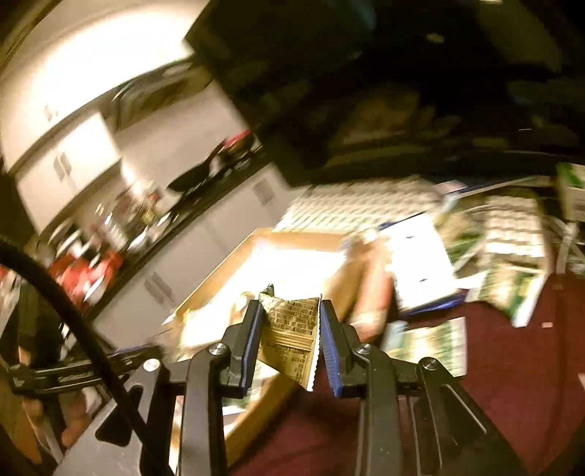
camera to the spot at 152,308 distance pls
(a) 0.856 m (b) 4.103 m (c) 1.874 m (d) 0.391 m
a
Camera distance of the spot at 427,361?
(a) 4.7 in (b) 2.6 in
b
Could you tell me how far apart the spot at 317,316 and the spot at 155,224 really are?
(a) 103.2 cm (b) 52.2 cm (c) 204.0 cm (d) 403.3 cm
a
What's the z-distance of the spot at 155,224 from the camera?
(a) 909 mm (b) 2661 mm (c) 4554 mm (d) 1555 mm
a
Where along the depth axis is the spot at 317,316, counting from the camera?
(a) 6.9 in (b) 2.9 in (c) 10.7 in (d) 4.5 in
d
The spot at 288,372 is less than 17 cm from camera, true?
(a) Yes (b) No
a
